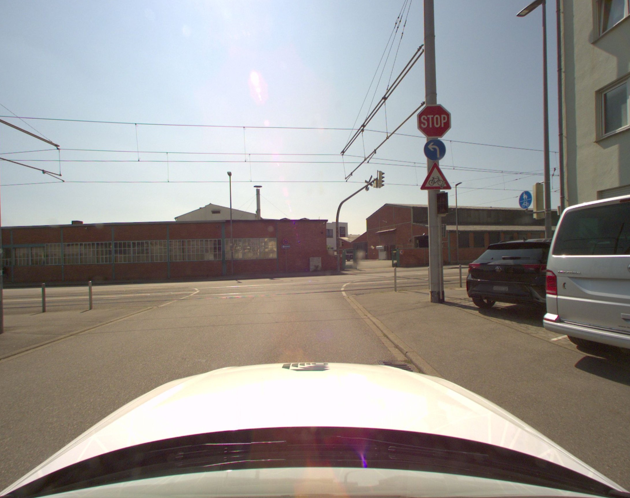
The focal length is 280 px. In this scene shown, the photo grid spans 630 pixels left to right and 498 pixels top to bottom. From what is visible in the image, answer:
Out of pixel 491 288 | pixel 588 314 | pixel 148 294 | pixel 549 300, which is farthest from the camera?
pixel 148 294

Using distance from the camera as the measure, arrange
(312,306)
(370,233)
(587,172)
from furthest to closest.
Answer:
(370,233), (587,172), (312,306)

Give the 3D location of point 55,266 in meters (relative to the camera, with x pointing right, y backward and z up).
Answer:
(-24.34, -25.07, -1.62)

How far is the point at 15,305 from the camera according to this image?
9191mm

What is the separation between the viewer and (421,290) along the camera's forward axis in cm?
1021

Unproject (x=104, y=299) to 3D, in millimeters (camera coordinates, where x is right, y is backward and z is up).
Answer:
(-7919, -10135, -1887)

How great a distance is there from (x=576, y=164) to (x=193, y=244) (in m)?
25.9

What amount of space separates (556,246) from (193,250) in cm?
2671

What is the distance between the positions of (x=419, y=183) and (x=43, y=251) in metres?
33.3

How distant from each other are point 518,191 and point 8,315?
50.4ft

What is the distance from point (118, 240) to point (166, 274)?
5374mm

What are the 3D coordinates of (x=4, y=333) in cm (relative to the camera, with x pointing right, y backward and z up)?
(-596, -505, -158)

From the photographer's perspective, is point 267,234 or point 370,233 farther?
point 370,233

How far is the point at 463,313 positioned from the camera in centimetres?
603

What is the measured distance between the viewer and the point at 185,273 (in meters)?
25.7

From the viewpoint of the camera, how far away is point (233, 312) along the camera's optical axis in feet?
23.6

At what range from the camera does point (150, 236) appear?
25422 millimetres

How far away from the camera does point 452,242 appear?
33.8m

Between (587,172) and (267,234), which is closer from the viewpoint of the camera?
(587,172)

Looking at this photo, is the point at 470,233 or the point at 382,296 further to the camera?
the point at 470,233

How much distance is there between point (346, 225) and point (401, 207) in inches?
1403

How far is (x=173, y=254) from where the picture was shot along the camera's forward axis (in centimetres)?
2565

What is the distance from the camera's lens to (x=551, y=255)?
3.74 meters
